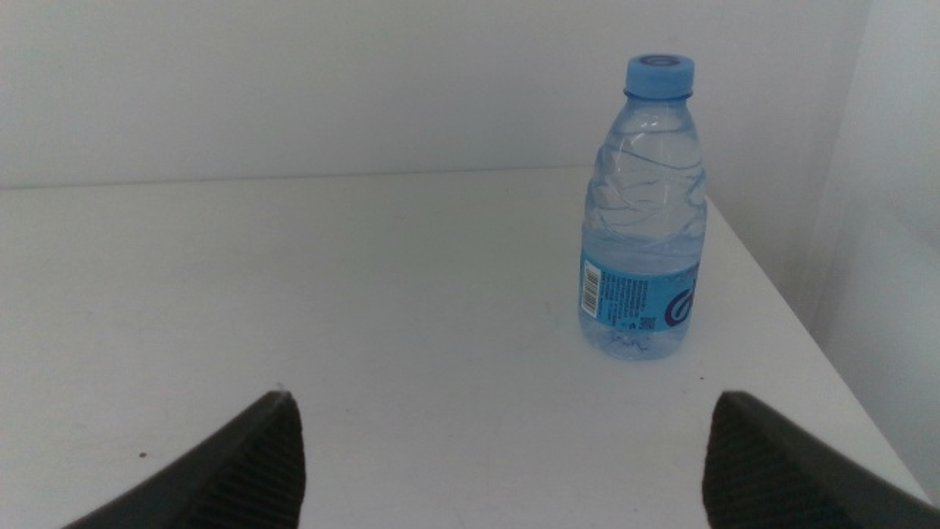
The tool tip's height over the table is 16.4 centimeters.
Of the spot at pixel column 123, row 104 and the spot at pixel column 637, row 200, the spot at pixel column 123, row 104 is lower.
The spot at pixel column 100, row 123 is 6.5 centimeters above the table.
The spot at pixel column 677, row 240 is 8.3 centimeters above the table.
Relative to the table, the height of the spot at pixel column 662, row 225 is 9.3 centimeters.
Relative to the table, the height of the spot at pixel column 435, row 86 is 8.9 centimeters.
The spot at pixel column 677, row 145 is 13.3 centimeters above the table.
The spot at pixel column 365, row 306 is 0.0 centimeters above the table.
